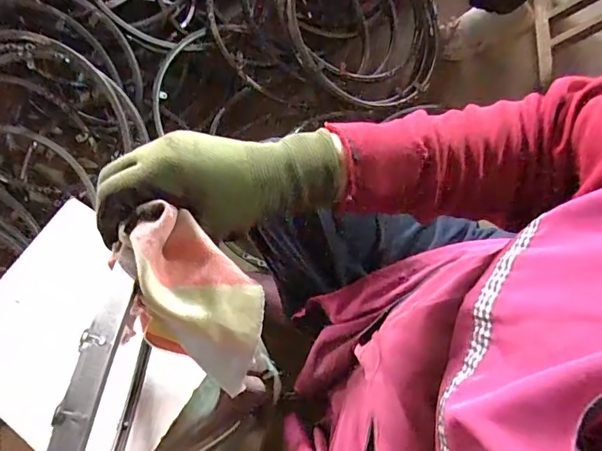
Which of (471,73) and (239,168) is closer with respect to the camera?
(239,168)

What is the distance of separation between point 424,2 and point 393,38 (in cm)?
10.6

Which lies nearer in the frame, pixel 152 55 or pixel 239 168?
pixel 239 168

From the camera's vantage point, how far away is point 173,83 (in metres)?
1.013

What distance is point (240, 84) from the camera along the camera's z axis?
3.277 feet

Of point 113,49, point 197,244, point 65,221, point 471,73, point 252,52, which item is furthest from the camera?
point 471,73

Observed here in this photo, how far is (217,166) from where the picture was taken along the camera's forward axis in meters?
0.270

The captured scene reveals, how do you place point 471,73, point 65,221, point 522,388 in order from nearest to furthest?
point 522,388, point 65,221, point 471,73

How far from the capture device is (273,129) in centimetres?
105.6

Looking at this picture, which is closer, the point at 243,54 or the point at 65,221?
the point at 65,221

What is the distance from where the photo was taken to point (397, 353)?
1.154 feet

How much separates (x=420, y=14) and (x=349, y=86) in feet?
0.969

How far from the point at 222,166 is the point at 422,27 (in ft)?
3.280

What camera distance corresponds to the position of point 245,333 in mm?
265

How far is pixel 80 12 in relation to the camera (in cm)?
82.7

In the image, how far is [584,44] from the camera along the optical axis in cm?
115.3

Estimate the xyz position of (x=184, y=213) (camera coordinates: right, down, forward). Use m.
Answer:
(-0.072, -0.008, 0.269)

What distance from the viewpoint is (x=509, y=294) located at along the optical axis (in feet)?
0.867

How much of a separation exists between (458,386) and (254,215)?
0.519 feet

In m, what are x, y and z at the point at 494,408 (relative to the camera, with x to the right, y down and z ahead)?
(0.091, 0.087, 0.218)

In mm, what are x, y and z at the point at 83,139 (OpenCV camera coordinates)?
(-431, -171, 854)

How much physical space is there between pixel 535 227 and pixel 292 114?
31.01 inches

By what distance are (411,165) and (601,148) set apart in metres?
0.105
